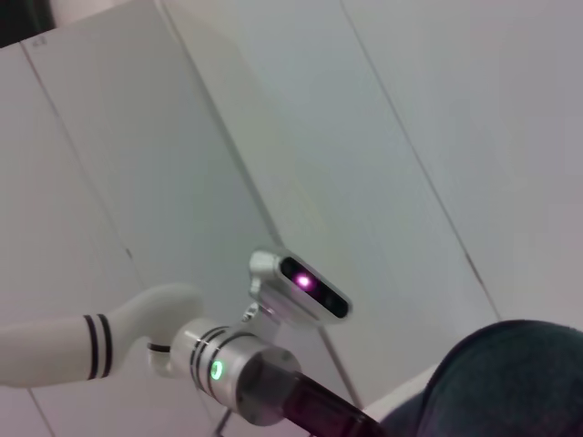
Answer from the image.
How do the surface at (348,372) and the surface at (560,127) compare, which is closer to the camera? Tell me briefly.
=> Looks like the surface at (560,127).
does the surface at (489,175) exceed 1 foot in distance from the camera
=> Yes.
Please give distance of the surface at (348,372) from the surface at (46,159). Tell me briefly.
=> 3.3 feet or so.
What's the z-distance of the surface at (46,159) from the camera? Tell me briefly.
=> 4.9 feet, roughly.
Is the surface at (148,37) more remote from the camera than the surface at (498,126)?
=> Yes.
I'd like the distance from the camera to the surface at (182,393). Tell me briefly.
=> Somewhere near 5.0 feet.
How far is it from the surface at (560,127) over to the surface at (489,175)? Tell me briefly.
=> They're about 0.4 feet apart.
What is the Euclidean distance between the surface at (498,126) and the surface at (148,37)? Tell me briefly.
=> 4.0 feet
